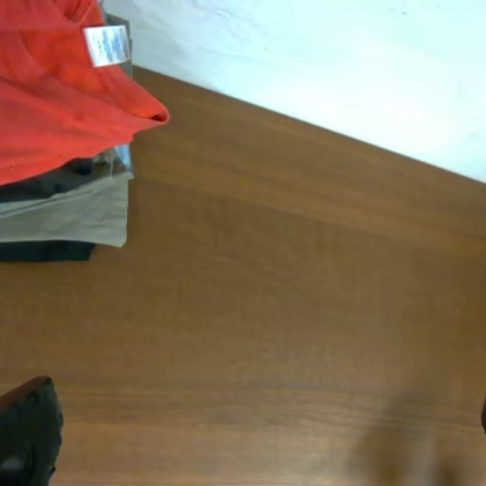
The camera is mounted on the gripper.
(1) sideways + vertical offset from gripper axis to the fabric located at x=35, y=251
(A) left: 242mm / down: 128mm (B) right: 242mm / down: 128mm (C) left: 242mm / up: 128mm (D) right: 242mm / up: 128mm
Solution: A
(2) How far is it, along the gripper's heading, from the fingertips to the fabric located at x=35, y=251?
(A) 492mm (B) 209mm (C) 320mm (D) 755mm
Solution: C
